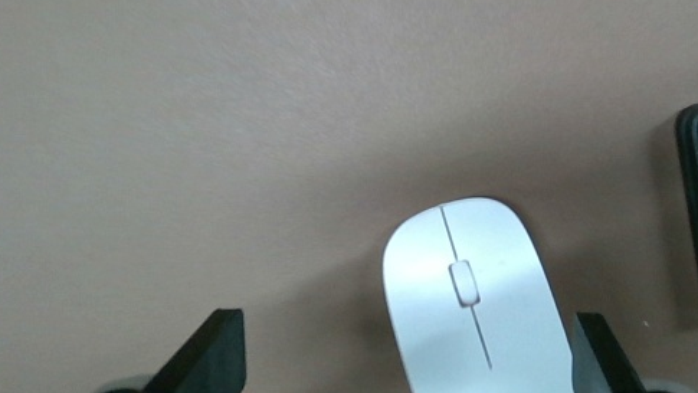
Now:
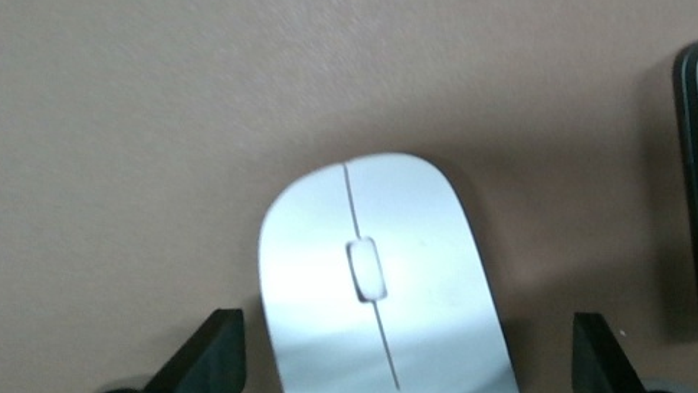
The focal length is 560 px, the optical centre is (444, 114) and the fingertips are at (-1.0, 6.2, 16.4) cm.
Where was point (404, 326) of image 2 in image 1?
[493, 323]
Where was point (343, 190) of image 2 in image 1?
[442, 226]
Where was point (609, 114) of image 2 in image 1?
[626, 157]
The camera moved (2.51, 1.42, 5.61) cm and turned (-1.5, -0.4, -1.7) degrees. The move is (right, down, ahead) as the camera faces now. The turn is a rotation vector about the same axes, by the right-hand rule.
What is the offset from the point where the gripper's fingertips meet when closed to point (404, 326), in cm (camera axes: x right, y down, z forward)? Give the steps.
Match in image 1: (493, 323)
Lens distortion: small
With the camera's turn undone = (493, 323) rotated by (1.5, 0.4, 1.7) degrees = (491, 308)
Parallax in x = 491 - 404 = 87 px
Pixels from centre = 491 - 444 = 47 px
Depth = (focal length * move right - pixels from centre * move ahead) / parallax = (560 * 2.51 - 47 * 5.61) / 87 = (1405.6 - 263.67) / 87 = 1141.93 / 87 = 13.1 cm
Right of the camera = (x - centre x) * depth / focal length = (404 - 444) * 13.1 / 560 = -0.9 cm
Down from the camera = (y - centre y) * depth / focal length = (326 - 114) * 13.1 / 560 = 5.0 cm
From the fingertips = (right, down, depth) - fingertips = (-0.9, 5.0, 13.1) - (-1.0, 6.2, 16.4) = (0.1, -1.2, -3.3) cm
If I closed now, would that point be between the fingertips? maybe
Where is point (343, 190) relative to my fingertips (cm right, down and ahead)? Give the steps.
Match in image 1: (442, 226)
Lens distortion: small
With the camera's turn undone = (442, 226) rotated by (1.5, 0.4, 1.7) degrees = (443, 211)
Parallax in x = 443 - 343 = 100 px
Pixels from centre = 443 - 444 = -1 px
Depth = (focal length * move right - pixels from centre * move ahead) / parallax = (560 * 2.51 - (-1) * 5.61) / 100 = (1405.6 - (-5.61)) / 100 = 1411.21 / 100 = 14.1 cm
Right of the camera = (x - centre x) * depth / focal length = (343 - 444) * 14.1 / 560 = -2.5 cm
Down from the camera = (y - centre y) * depth / focal length = (190 - 114) * 14.1 / 560 = 1.9 cm
From the fingertips = (right, down, depth) - fingertips = (-2.5, 1.9, 14.1) - (-1.0, 6.2, 16.4) = (-1.5, -4.3, -2.3) cm
If I closed now, would that point be between the fingertips? no
